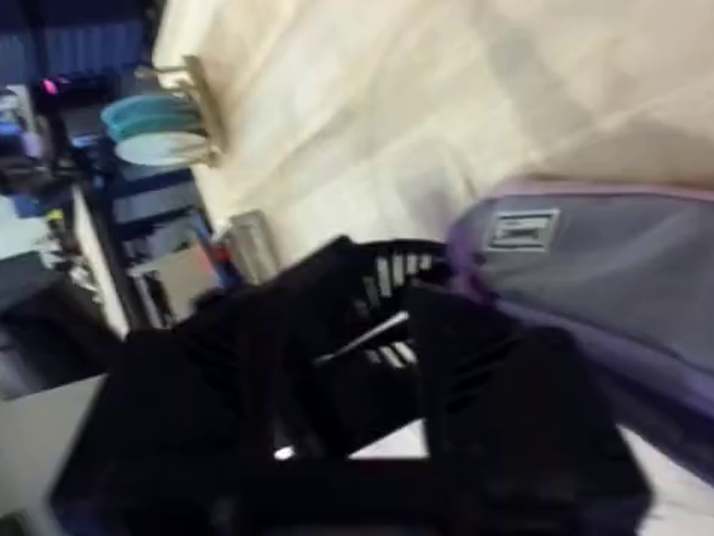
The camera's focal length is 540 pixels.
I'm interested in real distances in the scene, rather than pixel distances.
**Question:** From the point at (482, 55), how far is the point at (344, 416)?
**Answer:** Around 8.3 in.

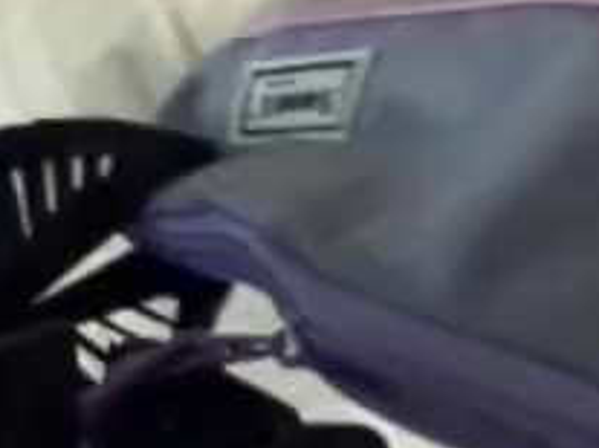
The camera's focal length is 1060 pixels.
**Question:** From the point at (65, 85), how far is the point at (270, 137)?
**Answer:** Around 6.8 in.

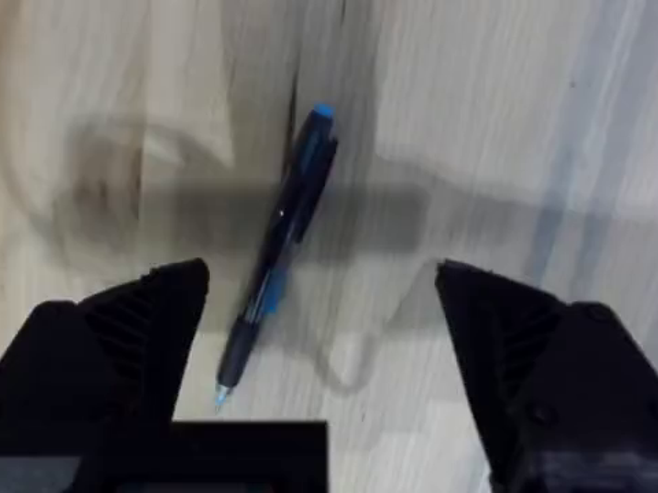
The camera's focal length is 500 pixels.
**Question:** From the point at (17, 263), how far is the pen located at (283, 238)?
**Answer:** Around 4.5 in.

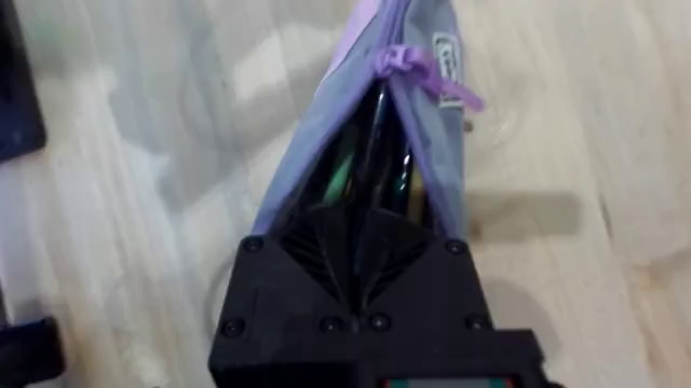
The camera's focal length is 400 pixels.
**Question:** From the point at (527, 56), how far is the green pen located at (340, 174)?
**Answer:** Around 6.4 in.

